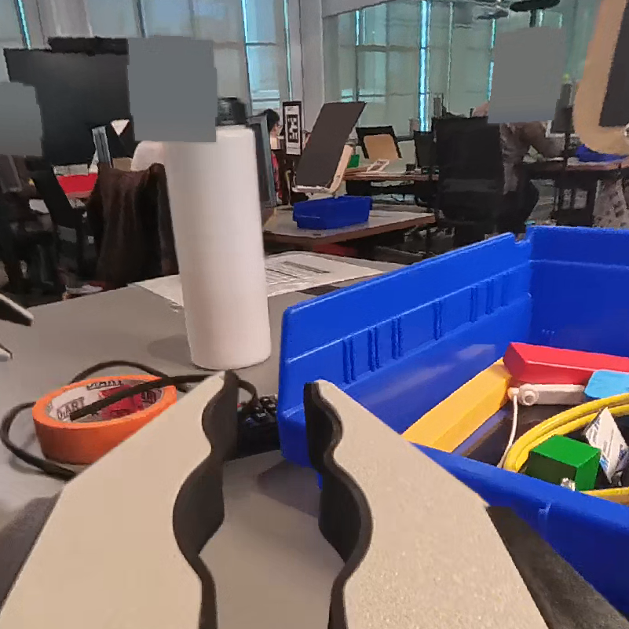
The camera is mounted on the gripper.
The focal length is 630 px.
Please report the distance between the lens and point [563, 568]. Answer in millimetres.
82 millimetres
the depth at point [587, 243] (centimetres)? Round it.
49 centimetres
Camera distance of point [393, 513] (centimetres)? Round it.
9 centimetres
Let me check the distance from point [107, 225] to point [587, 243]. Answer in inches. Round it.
97 inches
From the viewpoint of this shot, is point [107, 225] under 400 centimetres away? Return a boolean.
true
